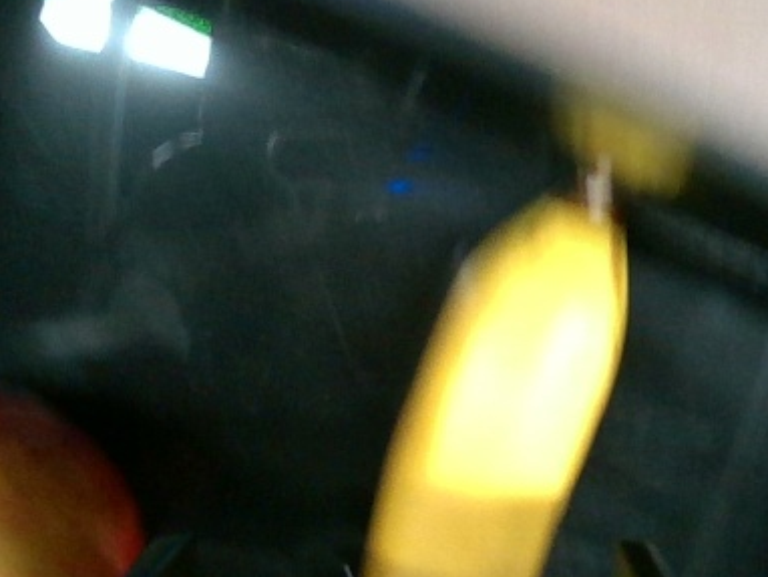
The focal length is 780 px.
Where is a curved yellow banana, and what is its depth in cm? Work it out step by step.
Location: (501, 411)
Edge pixels: (384, 470), (563, 504)
Size in the image = sqrt((563 - 384)^2 + (504 - 470)^2) = 182 px
Actual size: about 3.6 cm
Distance from the camera = focal length * actual size / size in the image = 780 * 3.6 / 182 = 15.4 cm
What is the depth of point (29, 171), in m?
0.176
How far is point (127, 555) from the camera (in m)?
0.157
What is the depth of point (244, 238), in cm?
17.9
